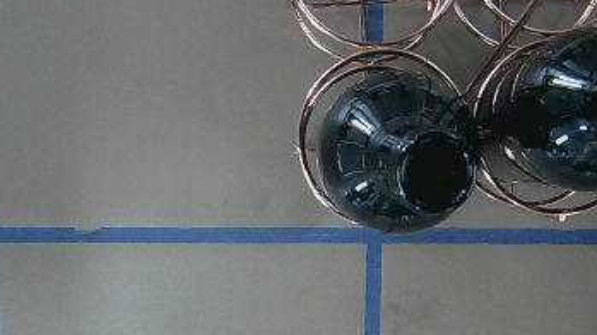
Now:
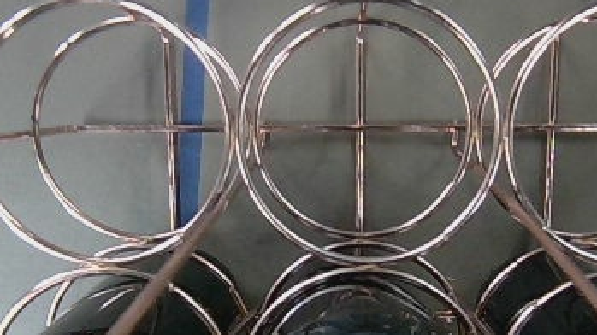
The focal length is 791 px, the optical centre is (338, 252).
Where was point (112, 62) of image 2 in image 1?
out of view
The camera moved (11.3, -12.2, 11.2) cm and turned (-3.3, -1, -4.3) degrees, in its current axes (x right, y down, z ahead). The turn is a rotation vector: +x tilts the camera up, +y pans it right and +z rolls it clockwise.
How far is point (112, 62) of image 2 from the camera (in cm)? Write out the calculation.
Same point in image 1: out of view, so can't triangulate
Depth by eye ≈ 36.2 cm
